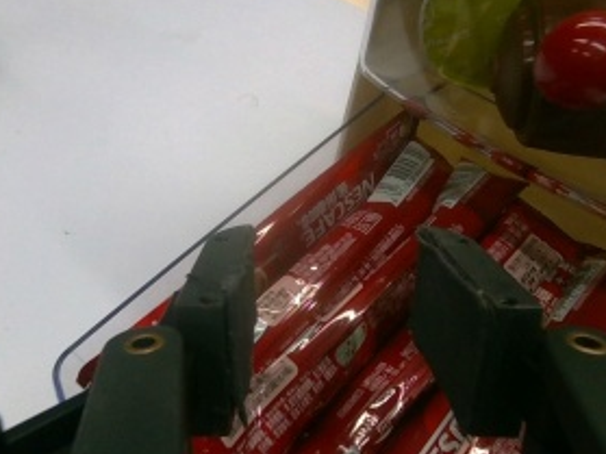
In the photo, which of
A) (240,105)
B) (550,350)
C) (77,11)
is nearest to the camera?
(550,350)

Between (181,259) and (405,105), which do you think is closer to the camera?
(405,105)

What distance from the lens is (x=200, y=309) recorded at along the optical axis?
7.1 centimetres

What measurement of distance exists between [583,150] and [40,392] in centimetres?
18.5

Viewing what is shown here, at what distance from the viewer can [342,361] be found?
120 millimetres

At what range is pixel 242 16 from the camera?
405 millimetres

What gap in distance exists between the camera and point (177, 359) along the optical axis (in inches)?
2.51

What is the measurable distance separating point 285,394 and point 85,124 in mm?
226

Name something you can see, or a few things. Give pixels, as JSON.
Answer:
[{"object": "clear tray", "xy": [159, 305]}]

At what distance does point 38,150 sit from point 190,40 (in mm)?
162

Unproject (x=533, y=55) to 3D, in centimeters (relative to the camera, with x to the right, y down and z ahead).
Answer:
(5.0, -3.7, 10.4)

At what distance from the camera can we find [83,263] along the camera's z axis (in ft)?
0.674

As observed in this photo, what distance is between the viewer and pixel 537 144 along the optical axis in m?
0.117

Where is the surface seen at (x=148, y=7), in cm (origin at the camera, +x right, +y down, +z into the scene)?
(-13.0, -18.5, 39.4)

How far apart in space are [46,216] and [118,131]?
2.90 inches

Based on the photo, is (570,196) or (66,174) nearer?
(570,196)

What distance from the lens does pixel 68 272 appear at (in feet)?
0.661

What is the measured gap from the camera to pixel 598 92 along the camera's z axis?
87 mm
